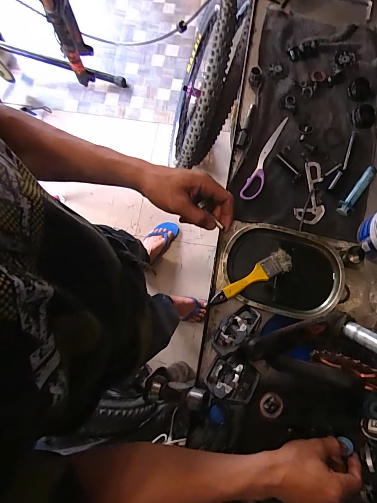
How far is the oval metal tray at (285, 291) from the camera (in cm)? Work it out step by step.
Edge pixels: (225, 271), (344, 271)
Actual size across the line of sight ≈ 22.0 cm
Size in pixels = 344 - 225 = 119 px
Focal length ≈ 300 px
Distance from the camera = focal length * actual size / size in pixels = 300 * 22.0 / 119 = 55.5 cm
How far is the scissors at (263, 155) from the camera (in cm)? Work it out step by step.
Edge pixels: (288, 117), (244, 200)
Actual size across the line of sight ≈ 18.6 cm
Size in pixels = sqrt((288 - 244)^2 + (200 - 117)^2) = 94 px
Distance from the camera = focal length * actual size / size in pixels = 300 * 18.6 / 94 = 59.4 cm
